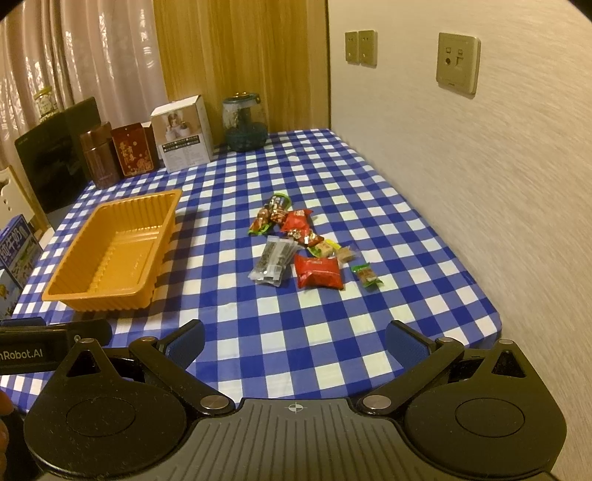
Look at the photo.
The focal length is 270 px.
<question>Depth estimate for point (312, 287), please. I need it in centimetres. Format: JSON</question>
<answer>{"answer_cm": 38}</answer>
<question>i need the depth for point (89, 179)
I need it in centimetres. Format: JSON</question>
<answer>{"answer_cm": 83}</answer>
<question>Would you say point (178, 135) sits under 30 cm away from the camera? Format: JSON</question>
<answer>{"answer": false}</answer>
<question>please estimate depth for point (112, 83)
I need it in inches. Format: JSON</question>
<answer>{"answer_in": 46}</answer>
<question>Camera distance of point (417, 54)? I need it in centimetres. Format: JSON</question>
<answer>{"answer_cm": 35}</answer>
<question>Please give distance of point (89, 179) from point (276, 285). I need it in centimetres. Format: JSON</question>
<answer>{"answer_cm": 95}</answer>
